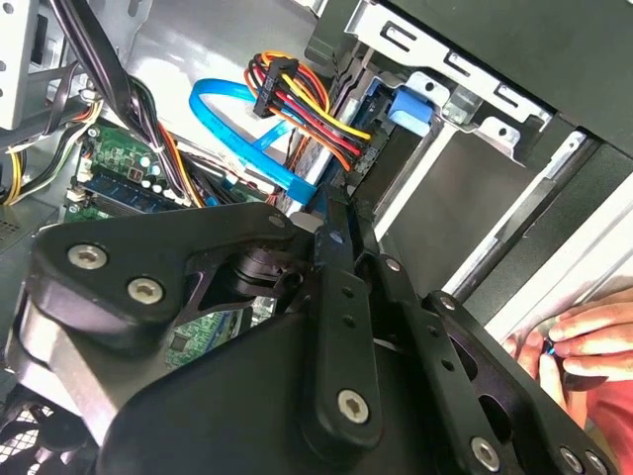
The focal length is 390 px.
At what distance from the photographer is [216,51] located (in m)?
0.286

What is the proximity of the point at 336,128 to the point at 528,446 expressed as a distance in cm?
12.2

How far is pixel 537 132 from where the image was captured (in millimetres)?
148

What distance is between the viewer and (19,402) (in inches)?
12.77

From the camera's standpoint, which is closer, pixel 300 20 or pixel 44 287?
pixel 44 287

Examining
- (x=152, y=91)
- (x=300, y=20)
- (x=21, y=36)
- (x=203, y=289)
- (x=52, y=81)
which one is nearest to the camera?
(x=203, y=289)

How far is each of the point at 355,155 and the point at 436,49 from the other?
0.048m

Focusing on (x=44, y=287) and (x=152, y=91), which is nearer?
(x=44, y=287)

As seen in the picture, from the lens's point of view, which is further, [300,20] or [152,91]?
[152,91]

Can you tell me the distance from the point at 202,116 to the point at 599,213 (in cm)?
36.3

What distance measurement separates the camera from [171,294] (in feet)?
0.233

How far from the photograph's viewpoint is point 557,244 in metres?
0.163

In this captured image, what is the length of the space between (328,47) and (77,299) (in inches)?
4.30

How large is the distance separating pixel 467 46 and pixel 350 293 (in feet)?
0.309

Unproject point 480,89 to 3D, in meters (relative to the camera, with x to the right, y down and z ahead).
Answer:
(0.059, -0.052, 0.139)

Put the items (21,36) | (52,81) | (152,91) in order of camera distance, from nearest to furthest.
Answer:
(21,36) < (52,81) < (152,91)

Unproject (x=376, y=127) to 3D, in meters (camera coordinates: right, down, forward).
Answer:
(0.025, -0.043, 0.157)

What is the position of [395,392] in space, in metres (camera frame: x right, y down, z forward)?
(0.016, 0.031, 0.078)

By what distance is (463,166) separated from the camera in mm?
253

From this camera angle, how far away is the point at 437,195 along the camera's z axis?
0.888 ft

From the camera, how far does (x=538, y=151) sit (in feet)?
0.488

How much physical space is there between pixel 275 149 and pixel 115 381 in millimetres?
269

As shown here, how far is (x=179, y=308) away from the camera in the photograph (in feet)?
0.232
